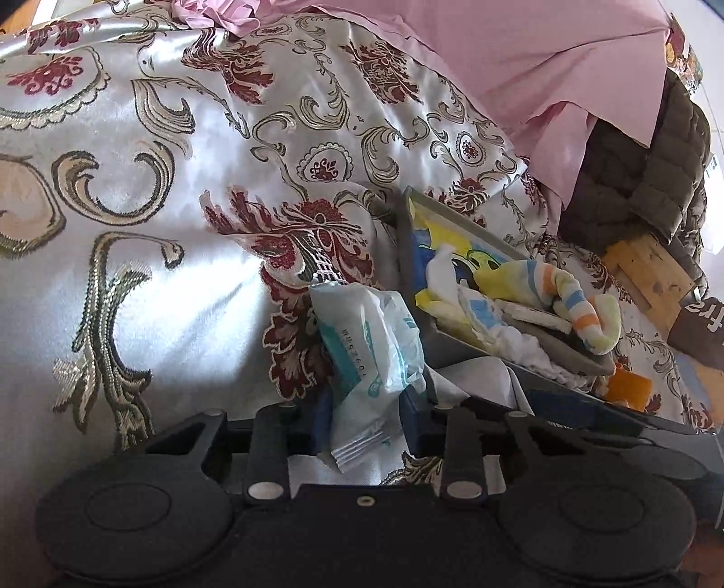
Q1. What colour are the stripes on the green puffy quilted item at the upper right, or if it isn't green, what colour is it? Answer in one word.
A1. Brown

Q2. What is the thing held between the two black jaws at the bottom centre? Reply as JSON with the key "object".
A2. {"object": "crumpled white and teal plastic packet"}

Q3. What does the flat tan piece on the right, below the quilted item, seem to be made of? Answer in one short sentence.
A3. It seems to be made of wood.

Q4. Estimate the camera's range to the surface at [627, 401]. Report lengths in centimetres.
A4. 27.9

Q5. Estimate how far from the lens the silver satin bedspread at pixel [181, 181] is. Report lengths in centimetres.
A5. 14.0

